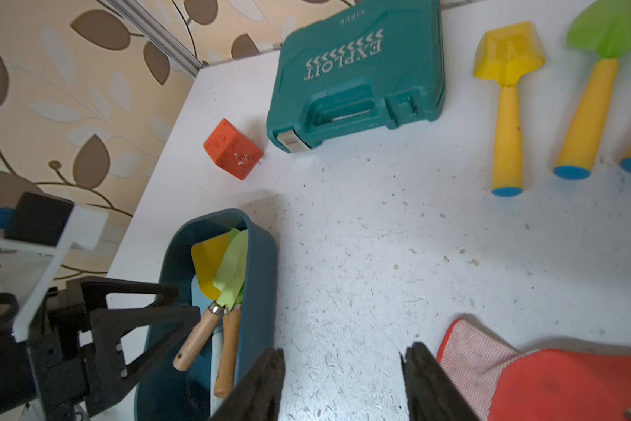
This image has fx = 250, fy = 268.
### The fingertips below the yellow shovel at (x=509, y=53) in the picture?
Yes.

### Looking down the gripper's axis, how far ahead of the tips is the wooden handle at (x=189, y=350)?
To be level with the wooden handle at (x=189, y=350), the gripper must still advance 0.146 meters.

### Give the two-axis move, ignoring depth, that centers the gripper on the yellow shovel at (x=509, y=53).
To aim the arm at the yellow shovel at (x=509, y=53), jog it 0.180 meters right and 0.116 meters up.

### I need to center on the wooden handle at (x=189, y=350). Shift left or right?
To reach the wooden handle at (x=189, y=350), the hand has to go left.

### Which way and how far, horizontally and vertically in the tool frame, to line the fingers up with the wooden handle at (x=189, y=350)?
To center the wooden handle at (x=189, y=350) on the tool axis, the gripper moves 0.187 meters left and 0.188 meters down.

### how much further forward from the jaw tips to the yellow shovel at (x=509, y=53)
Along the gripper's pointing direction, the yellow shovel at (x=509, y=53) lies ahead of the fingertips by 0.251 meters.

